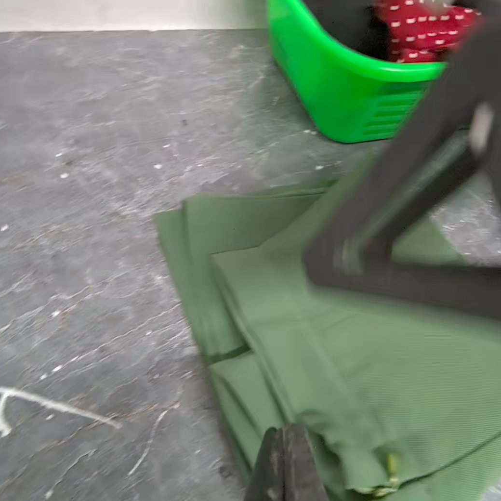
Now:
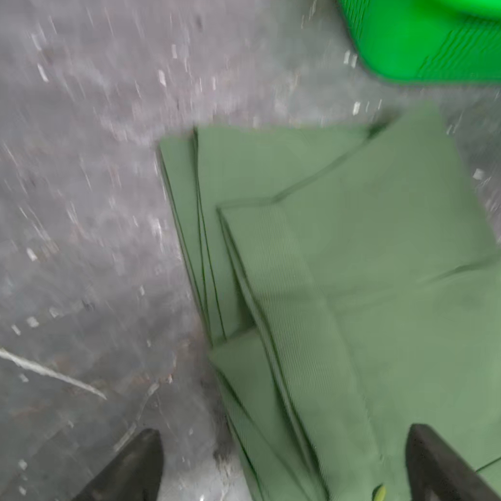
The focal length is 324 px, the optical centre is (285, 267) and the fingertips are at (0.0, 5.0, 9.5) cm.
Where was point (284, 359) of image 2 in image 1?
[278, 371]
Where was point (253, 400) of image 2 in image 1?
[250, 412]
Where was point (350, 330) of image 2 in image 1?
[332, 342]
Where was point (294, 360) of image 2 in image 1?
[287, 371]
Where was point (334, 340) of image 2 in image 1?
[318, 350]
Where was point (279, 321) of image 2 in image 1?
[267, 340]
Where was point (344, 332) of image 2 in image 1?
[327, 345]
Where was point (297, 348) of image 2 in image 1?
[289, 360]
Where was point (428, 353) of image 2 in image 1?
[407, 355]
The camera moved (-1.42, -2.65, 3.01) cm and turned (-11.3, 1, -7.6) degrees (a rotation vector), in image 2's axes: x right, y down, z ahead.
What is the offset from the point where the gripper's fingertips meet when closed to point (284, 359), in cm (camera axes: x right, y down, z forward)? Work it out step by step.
Match in image 1: (278, 371)
Lens distortion: small
Corrected for the turn = (278, 371) rotated by (11.3, -1, 7.6) degrees = (264, 302)
Parallax in y = 302 - 359 = -57 px
Pixels from centre = 302 - 267 = 35 px
Depth = (focal length · move down - pixels from centre · move ahead) / parallax = (324 · (-2.65) - 35 · 3.01) / (-57) = (-858.6 - 105.35) / (-57) = -963.95 / (-57) = 16.9 cm
Right of the camera ≈ 0.0 cm
Down from the camera ≈ 4.5 cm
From the fingertips = (right, down, depth) - fingertips = (0.0, 4.5, 16.9) - (0.0, 5.0, 9.5) = (0.0, -0.5, 7.4) cm
Between the fingers? no
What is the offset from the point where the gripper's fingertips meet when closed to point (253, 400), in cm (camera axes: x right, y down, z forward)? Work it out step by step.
Match in image 1: (250, 412)
Lens distortion: small
Corrected for the turn = (250, 412) rotated by (11.3, -1, 7.6) degrees = (233, 335)
Parallax in y = 335 - 400 = -65 px
Pixels from centre = 335 - 267 = 68 px
Depth = (focal length · move down - pixels from centre · move ahead) / parallax = (324 · (-2.65) - 68 · 3.01) / (-65) = (-858.6 - 204.68) / (-65) = -1063.28 / (-65) = 16.4 cm
Right of the camera ≈ -1.6 cm
Down from the camera ≈ 6.3 cm
From the fingertips = (right, down, depth) - fingertips = (-1.6, 6.3, 16.4) - (0.0, 5.0, 9.5) = (-1.6, 1.3, 6.9) cm
Between the fingers? no
